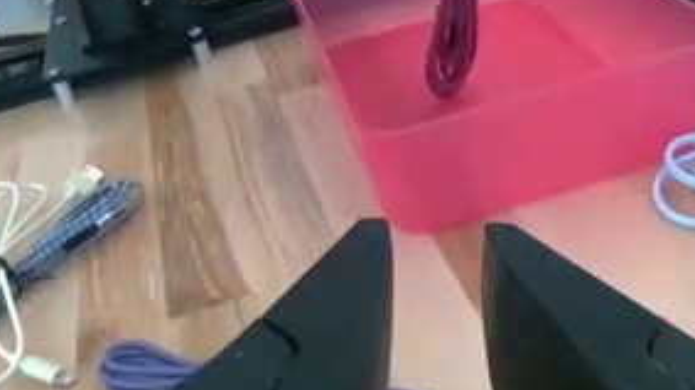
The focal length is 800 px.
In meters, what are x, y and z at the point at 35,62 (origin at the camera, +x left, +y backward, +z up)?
(0.235, -0.600, 0.101)

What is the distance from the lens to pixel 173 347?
363 mm

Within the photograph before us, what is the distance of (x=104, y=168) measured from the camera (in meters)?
0.500

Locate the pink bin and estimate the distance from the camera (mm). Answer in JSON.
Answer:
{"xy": [607, 126], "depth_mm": 373}

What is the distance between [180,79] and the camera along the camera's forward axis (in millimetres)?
580

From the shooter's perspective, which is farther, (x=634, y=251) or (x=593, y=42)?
(x=593, y=42)

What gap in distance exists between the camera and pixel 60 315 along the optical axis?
395 millimetres

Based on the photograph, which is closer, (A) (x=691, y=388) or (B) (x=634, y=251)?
(A) (x=691, y=388)

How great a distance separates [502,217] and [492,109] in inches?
2.54

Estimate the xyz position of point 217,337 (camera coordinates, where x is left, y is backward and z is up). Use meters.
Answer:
(0.057, -0.362, -0.062)

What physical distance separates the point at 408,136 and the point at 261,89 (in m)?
0.217

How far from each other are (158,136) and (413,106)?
6.57 inches

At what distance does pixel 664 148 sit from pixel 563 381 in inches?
13.56

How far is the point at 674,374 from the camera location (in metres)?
0.066

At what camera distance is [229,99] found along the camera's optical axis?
0.542m

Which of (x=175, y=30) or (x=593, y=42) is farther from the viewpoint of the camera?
(x=175, y=30)

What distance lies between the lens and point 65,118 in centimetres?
56.2

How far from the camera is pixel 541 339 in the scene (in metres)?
0.081
